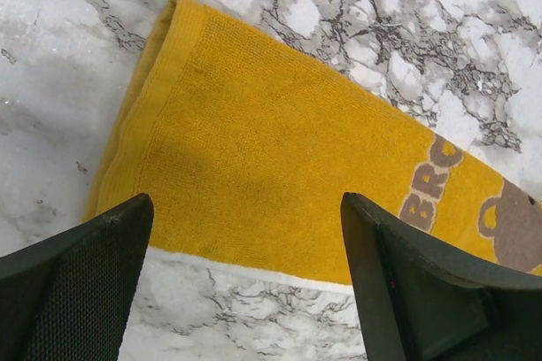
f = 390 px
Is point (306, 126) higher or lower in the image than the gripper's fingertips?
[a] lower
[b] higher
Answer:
b
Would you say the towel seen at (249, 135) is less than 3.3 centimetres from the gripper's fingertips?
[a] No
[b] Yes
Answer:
a
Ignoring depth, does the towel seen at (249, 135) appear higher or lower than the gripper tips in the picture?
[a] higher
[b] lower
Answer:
a
